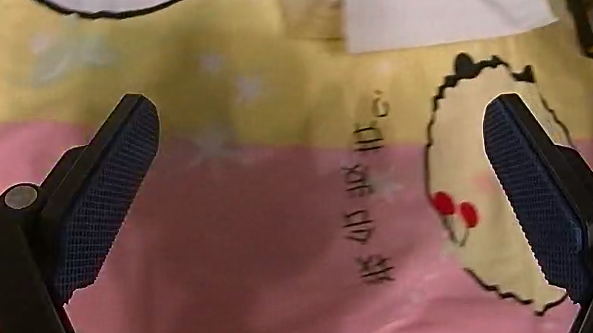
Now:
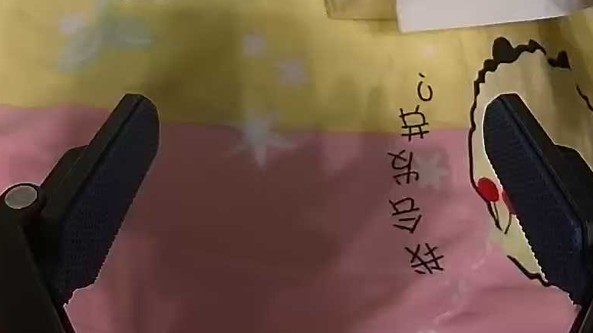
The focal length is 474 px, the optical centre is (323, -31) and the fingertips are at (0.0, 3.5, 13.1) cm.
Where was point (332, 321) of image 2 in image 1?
[282, 328]
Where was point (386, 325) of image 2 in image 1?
out of view
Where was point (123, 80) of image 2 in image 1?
[90, 97]
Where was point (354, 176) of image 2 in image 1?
[307, 189]
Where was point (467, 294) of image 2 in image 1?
[420, 304]
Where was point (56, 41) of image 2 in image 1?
[28, 59]
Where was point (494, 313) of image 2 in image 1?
[449, 323]
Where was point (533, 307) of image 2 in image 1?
[488, 318]
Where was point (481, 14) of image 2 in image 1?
[435, 33]
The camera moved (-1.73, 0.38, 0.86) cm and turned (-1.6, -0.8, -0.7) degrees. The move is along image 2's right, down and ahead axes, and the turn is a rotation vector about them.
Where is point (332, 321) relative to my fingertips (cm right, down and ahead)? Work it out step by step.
Match in image 1: (282, 328)
Lens distortion: too large to triangulate
Estimated depth ≈ 13.1 cm
Right of the camera ≈ 0.3 cm
Down from the camera ≈ 12.2 cm
Offset = (right, down, depth) - fingertips = (0.3, 12.2, 13.1) - (0.0, 3.5, 13.1) = (0.3, 8.7, 0.0) cm
Would the fingertips close on that exact spot? no
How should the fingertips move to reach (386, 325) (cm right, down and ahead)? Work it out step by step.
Match in image 1: out of view, so can't triangulate
Estimated depth ≈ 13.4 cm
Right of the camera ≈ 2.3 cm
Down from the camera ≈ 12.8 cm
Offset = (right, down, depth) - fingertips = (2.3, 12.8, 13.4) - (0.0, 3.5, 13.1) = (2.3, 9.3, 0.3) cm
Would the fingertips close on that exact spot? no
